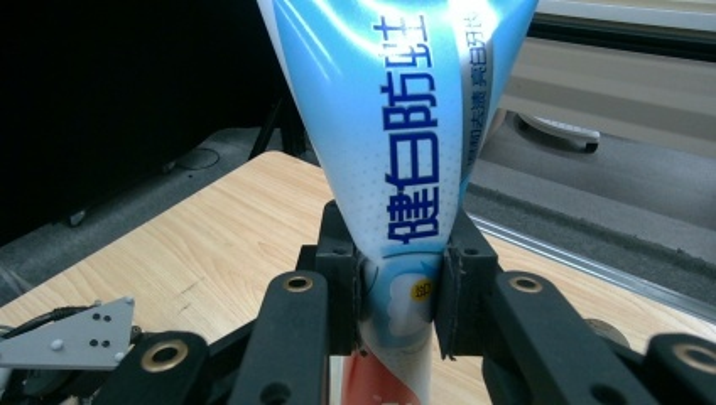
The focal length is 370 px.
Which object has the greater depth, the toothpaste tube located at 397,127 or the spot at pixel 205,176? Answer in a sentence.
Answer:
Of the toothpaste tube located at 397,127 and the spot at pixel 205,176, the one farther from the camera is the spot at pixel 205,176.
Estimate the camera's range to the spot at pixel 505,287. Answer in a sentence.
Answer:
The distance from the camera to the spot at pixel 505,287 is 70 millimeters.
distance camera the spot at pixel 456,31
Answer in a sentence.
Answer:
Looking through the camera, the spot at pixel 456,31 is about 66 millimeters away.
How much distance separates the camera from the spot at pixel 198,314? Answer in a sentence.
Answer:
As far as I can tell, the spot at pixel 198,314 is 392 millimeters from the camera.
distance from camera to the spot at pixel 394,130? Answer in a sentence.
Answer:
The image puts the spot at pixel 394,130 at a depth of 68 millimeters.
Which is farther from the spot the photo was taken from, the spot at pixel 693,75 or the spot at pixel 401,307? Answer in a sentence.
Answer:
Given the spot at pixel 693,75 and the spot at pixel 401,307, the farther one from the lens is the spot at pixel 693,75.
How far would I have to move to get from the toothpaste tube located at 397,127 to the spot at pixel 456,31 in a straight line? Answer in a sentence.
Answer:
The spot at pixel 456,31 lies at a distance from the toothpaste tube located at 397,127 of about 20 millimeters.
